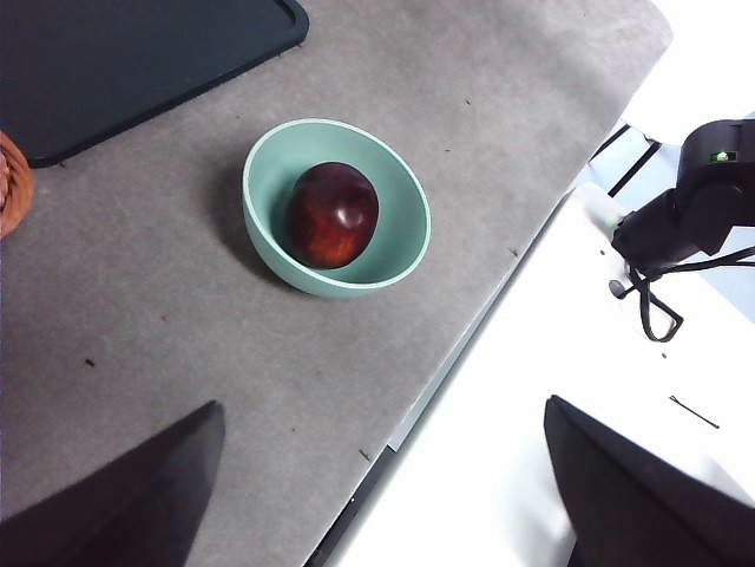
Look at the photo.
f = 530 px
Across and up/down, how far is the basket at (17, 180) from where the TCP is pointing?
Just 166 mm left and 30 mm up.
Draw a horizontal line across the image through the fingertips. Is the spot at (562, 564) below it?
Yes.
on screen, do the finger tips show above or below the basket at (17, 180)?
The finger tips appear below the basket at (17, 180) in the picture.
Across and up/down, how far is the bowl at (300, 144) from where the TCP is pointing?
Just 59 mm left and 33 mm up.
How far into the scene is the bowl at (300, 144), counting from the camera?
I'd say 358 mm.
